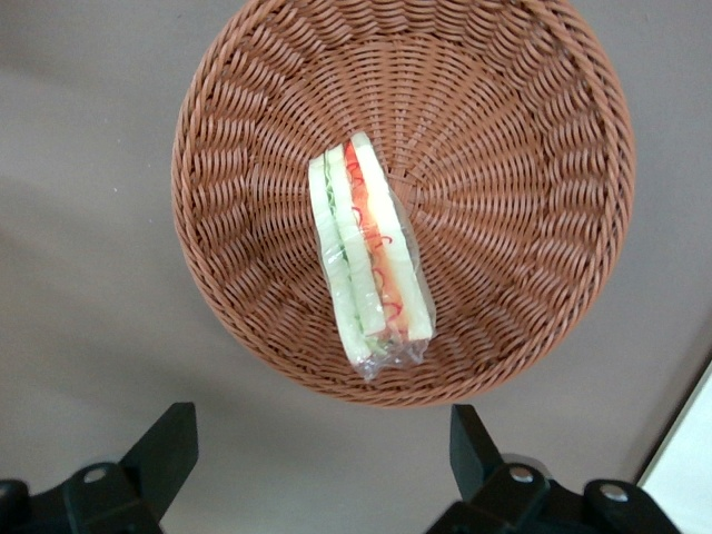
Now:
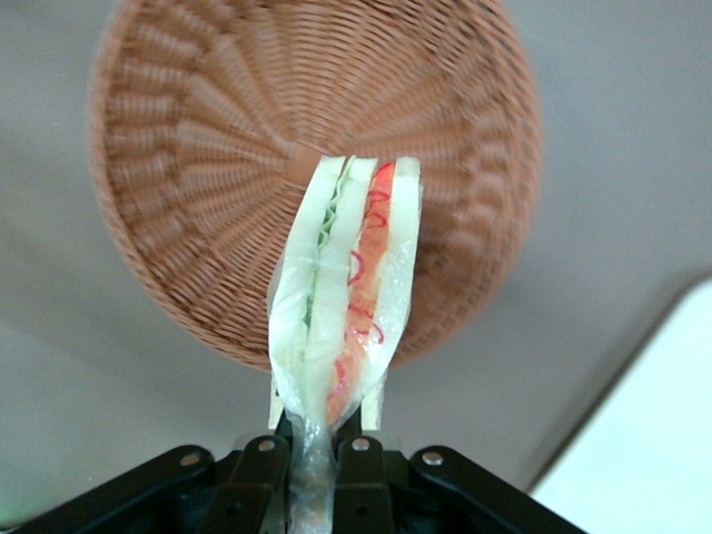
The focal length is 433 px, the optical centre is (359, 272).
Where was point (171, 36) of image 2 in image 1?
[244, 86]
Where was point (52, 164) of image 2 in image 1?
[113, 229]
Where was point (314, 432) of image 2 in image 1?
moved
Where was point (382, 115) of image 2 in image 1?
[457, 136]
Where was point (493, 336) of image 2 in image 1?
[583, 333]
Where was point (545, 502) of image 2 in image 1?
[654, 490]
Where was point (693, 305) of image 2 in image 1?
out of view
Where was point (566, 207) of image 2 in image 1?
[642, 199]
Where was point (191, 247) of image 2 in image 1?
[274, 292]
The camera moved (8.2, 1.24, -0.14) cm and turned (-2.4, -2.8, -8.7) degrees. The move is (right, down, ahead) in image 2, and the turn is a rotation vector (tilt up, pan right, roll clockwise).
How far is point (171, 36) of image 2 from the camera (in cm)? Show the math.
In image 1: (244, 86)
Lens distortion: small
With the camera's turn undone = (244, 86) rotated by (2.4, 2.8, 8.7) degrees = (295, 52)
Disparity in x = 295 − 171 = 124 px
Pixels from centre = 295 − 359 = -64 px
Depth = (focal length × move right − pixels from centre × move ahead) / disparity = (433 × 8.2 − (-64) × (-0.14)) / 124 = (3550.6 − 8.96) / 124 = 3541.64 / 124 = 28.6 cm
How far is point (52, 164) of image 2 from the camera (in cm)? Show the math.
In image 1: (113, 229)
Lens distortion: small
With the camera's turn undone = (113, 229) rotated by (2.4, 2.8, 8.7) degrees = (149, 177)
Disparity in x = 149 − 52 = 97 px
Pixels from centre = 149 − 359 = -210 px
Depth = (focal length × move right − pixels from centre × move ahead) / disparity = (433 × 8.2 − (-210) × (-0.14)) / 97 = (3550.6 − 29.4) / 97 = 3521.2 / 97 = 36.3 cm
